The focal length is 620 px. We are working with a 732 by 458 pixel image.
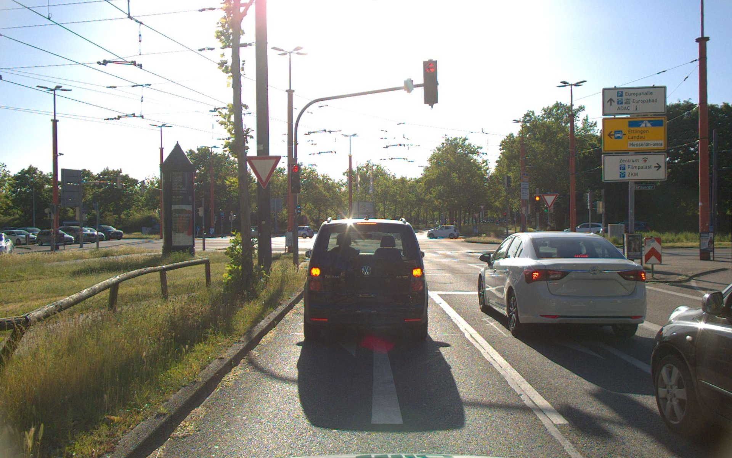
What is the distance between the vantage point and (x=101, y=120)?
22345 mm

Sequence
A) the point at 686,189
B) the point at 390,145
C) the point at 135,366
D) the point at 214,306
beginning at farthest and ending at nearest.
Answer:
the point at 686,189 > the point at 390,145 > the point at 214,306 > the point at 135,366

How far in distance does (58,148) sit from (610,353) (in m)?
51.9

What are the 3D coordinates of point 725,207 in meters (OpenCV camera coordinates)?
(38.04, -1.88, 66.29)

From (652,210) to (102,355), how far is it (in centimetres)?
7352

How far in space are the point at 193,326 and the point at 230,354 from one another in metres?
1.21

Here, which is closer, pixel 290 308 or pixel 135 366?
pixel 135 366

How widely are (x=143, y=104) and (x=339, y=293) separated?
16.6m

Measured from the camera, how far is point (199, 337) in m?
7.41

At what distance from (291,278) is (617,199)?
62066mm

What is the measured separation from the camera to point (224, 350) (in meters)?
6.96

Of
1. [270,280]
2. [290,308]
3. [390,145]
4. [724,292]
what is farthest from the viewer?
[390,145]

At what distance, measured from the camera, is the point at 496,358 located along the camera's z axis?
7424mm

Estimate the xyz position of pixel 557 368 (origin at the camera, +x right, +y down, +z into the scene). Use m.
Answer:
(2.03, 1.49, 6.74)

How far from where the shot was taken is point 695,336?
4553 mm

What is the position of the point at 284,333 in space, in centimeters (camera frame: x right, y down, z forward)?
(-128, 150, 903)

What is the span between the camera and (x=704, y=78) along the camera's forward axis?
29508mm

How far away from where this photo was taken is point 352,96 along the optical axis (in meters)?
17.6

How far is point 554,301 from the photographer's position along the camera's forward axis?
812 centimetres

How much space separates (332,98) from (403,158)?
62.0ft

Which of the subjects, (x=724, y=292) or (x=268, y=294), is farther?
(x=268, y=294)

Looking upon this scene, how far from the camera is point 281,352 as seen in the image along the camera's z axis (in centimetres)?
760

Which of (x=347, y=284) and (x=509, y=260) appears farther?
(x=509, y=260)
